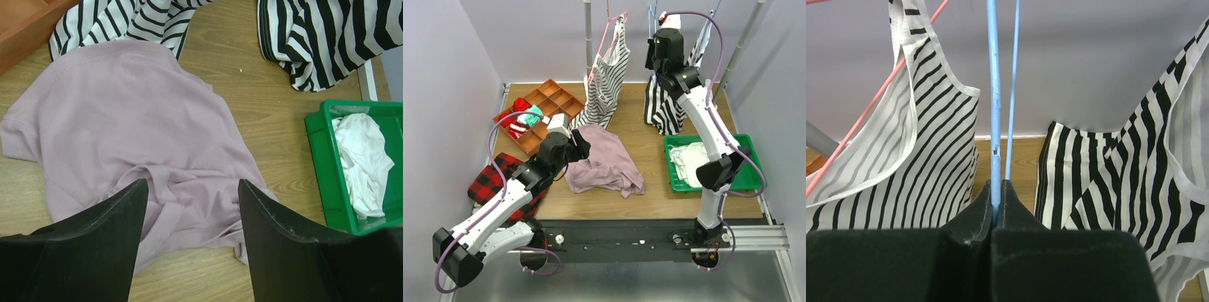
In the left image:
Q: How much farther into the scene does the surface at (x=384, y=188) lie than the surface at (x=143, y=150) (cm)? Just the number.
A: 18.9
Q: Which one's nearer, the fabric located at (x=189, y=208) or the surface at (x=230, y=121)?
A: fabric located at (x=189, y=208)
Q: distance camera the surface at (x=100, y=68)
Answer in cm. Just the number.
A: 31.2
